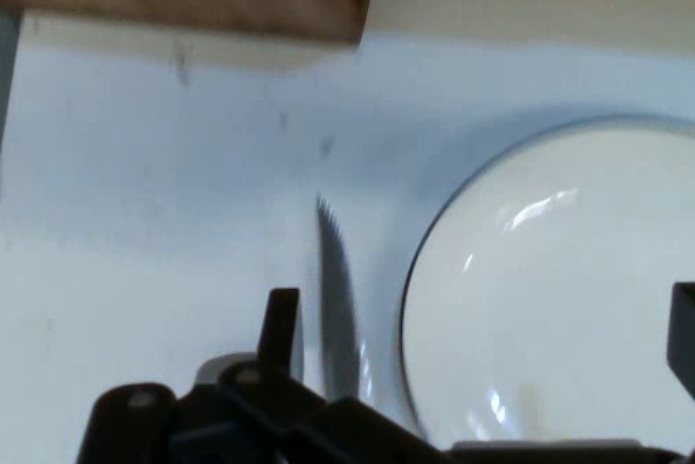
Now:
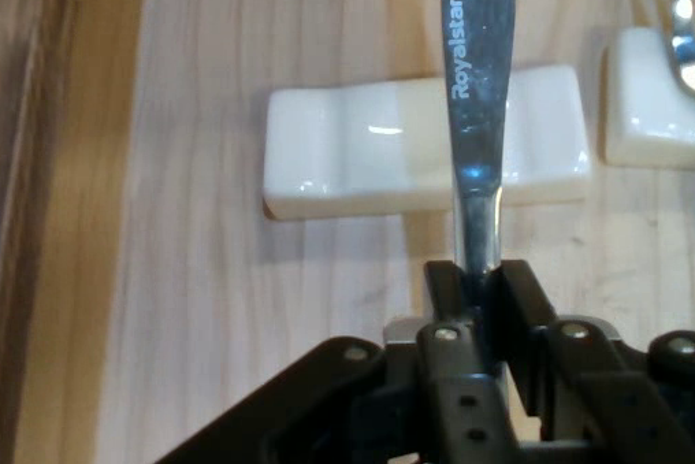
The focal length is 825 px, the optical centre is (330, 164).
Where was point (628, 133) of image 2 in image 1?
out of view
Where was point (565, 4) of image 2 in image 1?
out of view
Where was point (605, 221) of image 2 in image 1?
out of view
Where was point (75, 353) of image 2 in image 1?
out of view
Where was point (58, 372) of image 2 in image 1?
out of view
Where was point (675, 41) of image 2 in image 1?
out of view
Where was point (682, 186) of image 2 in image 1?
out of view
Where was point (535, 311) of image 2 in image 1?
on the gripper
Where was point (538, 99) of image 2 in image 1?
out of view
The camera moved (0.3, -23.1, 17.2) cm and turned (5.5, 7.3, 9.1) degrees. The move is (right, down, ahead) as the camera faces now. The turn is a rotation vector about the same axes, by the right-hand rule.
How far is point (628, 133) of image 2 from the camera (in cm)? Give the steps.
Same point in image 1: out of view, so can't triangulate
Depth by eye ~ 25.9 cm
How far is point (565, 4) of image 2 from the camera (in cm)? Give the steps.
Same point in image 1: out of view, so can't triangulate
Depth by eye ~ 29.5 cm
